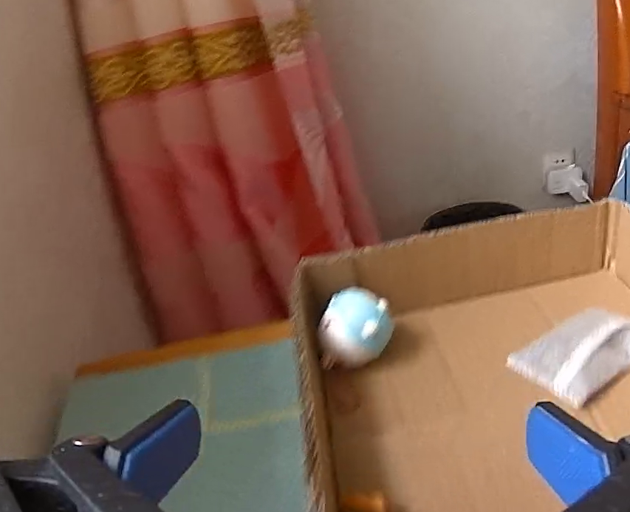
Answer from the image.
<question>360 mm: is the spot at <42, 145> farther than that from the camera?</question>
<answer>Yes</answer>
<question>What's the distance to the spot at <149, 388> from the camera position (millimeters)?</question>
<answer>It's about 399 mm away.</answer>
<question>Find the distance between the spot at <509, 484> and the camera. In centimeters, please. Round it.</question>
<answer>Around 26 cm.</answer>
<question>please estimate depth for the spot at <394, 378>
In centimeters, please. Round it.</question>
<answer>Roughly 35 cm.</answer>
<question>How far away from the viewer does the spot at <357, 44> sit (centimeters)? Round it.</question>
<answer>The spot at <357, 44> sits about 104 cm away.</answer>
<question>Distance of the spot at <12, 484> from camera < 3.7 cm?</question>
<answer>No</answer>
